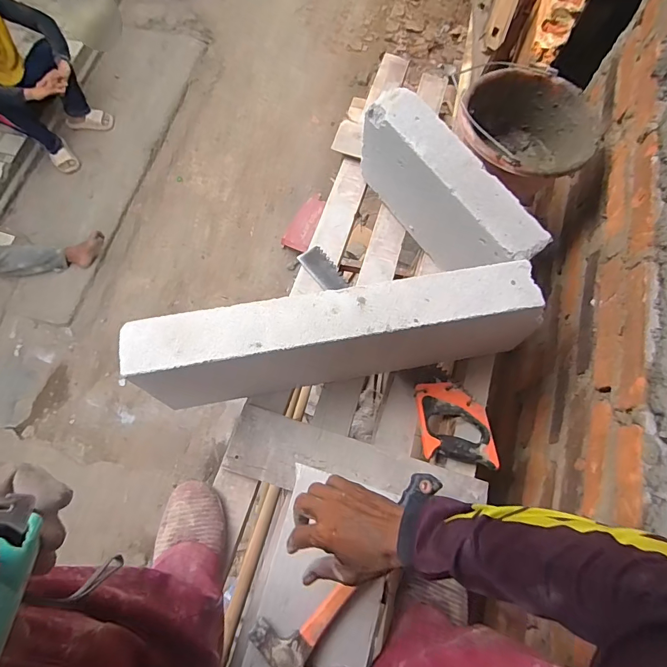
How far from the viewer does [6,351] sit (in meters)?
2.33

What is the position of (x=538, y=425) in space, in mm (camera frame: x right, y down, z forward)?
(396, 177, 798)

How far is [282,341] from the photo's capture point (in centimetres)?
53.1

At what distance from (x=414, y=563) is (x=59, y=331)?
8.508 ft

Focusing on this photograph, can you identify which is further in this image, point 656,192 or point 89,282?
point 89,282

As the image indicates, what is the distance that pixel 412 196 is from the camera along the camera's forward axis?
760 millimetres

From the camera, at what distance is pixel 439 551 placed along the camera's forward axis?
359 millimetres

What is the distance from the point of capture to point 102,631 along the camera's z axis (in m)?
0.35

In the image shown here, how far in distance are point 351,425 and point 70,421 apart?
212.6 cm

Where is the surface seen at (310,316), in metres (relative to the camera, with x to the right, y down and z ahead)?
(-0.030, -0.022, 0.545)

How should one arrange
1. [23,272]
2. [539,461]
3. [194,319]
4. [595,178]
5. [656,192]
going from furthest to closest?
[23,272], [595,178], [539,461], [656,192], [194,319]

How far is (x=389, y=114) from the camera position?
687mm

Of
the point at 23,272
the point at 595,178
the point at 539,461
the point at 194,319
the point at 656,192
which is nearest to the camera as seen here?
the point at 194,319

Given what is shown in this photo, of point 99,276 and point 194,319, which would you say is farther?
point 99,276

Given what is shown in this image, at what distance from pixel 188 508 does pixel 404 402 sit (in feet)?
1.25

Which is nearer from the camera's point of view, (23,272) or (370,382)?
(370,382)

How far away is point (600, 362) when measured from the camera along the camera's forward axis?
645mm

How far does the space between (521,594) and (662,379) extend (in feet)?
1.19

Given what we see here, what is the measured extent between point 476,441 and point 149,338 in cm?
53.2

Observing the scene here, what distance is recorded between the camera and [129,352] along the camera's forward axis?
1.709 ft

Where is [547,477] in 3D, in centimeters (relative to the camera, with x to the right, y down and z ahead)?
(36.4, 24.4, 70.5)

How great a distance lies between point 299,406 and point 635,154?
746 millimetres

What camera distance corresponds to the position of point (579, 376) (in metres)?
0.70
